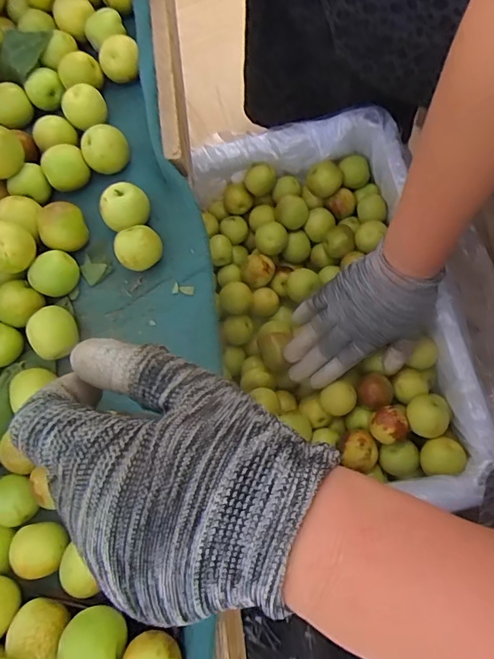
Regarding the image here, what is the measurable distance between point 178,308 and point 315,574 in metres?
0.250

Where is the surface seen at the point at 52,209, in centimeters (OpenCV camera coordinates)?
(-15.2, -9.4, 36.8)

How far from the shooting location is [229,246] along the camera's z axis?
0.566 metres

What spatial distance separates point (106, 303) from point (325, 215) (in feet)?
0.968

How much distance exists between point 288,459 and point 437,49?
38.6 centimetres

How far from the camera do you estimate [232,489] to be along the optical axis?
150mm

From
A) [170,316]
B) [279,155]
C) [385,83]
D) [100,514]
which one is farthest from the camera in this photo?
[279,155]

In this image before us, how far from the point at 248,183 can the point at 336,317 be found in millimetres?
211

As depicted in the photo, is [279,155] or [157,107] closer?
[157,107]

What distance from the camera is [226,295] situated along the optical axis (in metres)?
0.536

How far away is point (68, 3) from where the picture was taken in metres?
0.423

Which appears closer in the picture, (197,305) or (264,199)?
(197,305)

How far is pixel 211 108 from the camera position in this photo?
0.864 m

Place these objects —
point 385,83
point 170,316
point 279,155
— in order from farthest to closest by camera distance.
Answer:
point 279,155
point 385,83
point 170,316

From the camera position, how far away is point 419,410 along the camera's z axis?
0.448m

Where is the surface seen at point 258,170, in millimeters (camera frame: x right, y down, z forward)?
(13, -185, 551)

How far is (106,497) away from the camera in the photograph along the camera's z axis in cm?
14.4

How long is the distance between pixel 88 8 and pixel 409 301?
1.285 ft

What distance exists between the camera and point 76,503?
15.0 centimetres

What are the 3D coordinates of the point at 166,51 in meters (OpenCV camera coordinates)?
(-0.070, -0.243, 0.413)

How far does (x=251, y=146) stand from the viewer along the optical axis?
54.0cm

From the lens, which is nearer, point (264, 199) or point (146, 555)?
point (146, 555)

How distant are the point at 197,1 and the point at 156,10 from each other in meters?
0.658
